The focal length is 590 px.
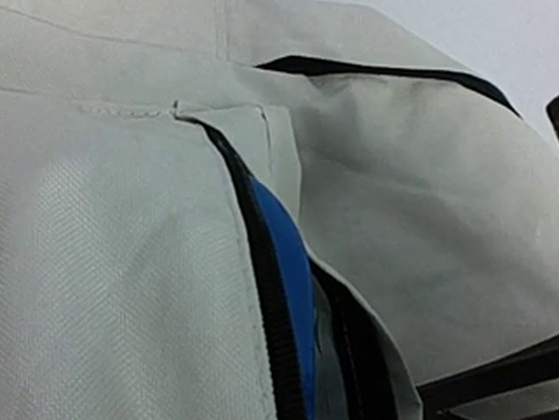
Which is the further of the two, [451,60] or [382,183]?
[451,60]

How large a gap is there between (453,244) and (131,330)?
14.9cm

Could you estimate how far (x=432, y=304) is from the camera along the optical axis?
0.751 ft

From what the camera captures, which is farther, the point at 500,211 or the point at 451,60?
the point at 451,60

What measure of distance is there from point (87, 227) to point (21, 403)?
4.7cm

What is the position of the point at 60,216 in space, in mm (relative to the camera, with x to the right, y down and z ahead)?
(-57, 1, 149)

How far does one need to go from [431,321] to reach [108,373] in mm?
140

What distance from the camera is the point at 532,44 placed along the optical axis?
1.110 ft

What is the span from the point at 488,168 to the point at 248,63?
0.110 metres

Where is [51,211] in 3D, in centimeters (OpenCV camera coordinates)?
(-6.0, 0.0, 14.9)

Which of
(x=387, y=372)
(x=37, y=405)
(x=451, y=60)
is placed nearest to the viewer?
(x=37, y=405)

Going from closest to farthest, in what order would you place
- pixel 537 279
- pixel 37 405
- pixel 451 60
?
pixel 37 405 < pixel 537 279 < pixel 451 60

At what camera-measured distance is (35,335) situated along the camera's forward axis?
0.134 metres

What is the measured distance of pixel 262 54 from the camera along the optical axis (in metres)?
0.248

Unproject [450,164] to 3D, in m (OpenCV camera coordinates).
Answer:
(0.071, -0.020, 0.241)

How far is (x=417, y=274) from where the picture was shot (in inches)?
9.13

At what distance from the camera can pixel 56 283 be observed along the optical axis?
0.140 meters

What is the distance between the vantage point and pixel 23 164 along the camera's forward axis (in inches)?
6.21

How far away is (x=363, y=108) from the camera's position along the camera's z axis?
24.5cm

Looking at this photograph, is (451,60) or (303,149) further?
(451,60)

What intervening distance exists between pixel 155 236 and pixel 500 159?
0.534ft

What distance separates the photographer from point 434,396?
7.65 inches

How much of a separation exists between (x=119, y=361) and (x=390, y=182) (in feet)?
0.481
